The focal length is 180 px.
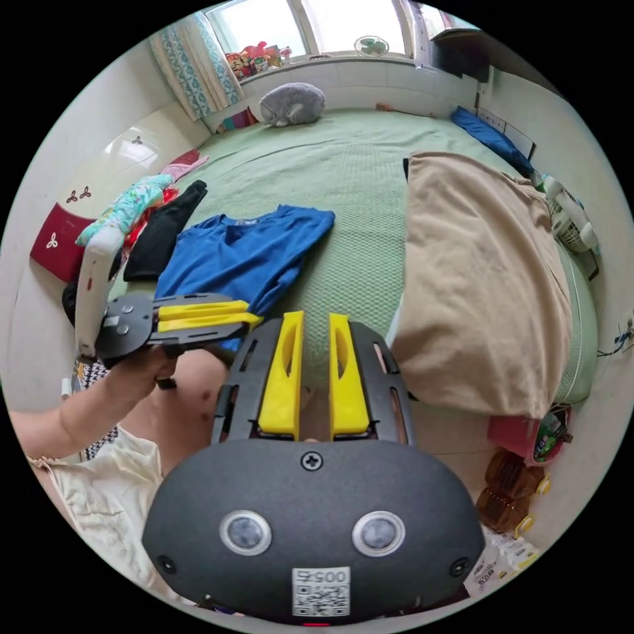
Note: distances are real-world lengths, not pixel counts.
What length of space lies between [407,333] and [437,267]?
80 mm

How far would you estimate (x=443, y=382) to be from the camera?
13.7cm

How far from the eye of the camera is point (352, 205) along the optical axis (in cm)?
33.5

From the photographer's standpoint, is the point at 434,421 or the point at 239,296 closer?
the point at 239,296

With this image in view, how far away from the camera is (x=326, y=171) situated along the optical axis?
410 millimetres

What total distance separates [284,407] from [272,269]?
0.974 ft

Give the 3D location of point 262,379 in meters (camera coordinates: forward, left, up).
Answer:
(0.075, 0.024, -0.024)

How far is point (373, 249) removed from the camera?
0.970ft

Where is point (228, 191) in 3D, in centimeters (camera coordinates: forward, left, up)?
(48.2, 30.1, 43.7)

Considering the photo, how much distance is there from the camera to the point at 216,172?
0.605 metres

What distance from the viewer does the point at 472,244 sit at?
0.145 metres

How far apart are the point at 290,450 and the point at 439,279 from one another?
0.587ft

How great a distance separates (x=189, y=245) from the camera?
42.8cm

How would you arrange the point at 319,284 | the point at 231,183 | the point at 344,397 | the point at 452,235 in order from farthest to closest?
1. the point at 231,183
2. the point at 319,284
3. the point at 452,235
4. the point at 344,397

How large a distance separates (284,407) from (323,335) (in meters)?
0.203

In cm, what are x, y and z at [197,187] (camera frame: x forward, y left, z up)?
(48.1, 44.6, 49.5)

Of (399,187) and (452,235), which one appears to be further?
(399,187)

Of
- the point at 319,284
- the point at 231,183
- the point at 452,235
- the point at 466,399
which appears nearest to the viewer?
the point at 466,399

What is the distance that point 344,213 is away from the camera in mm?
332

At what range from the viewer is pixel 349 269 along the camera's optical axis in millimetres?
293

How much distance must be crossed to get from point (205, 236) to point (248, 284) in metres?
0.264

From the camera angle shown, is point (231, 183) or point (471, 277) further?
point (231, 183)

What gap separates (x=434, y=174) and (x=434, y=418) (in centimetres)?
77.4
